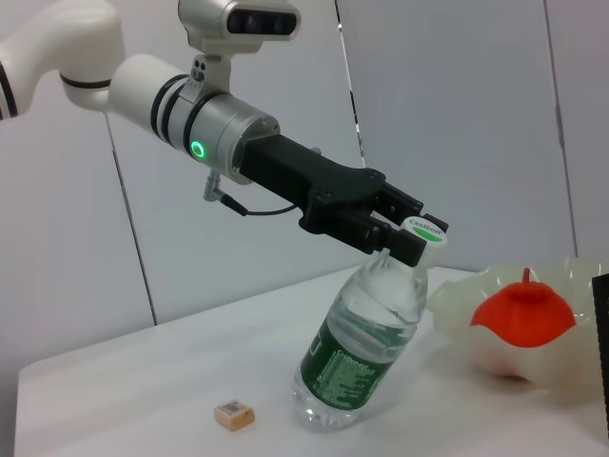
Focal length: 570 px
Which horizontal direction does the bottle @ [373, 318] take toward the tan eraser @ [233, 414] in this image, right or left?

left

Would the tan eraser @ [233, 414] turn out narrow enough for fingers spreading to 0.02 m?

nope

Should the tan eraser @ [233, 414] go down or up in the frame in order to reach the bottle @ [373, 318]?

up

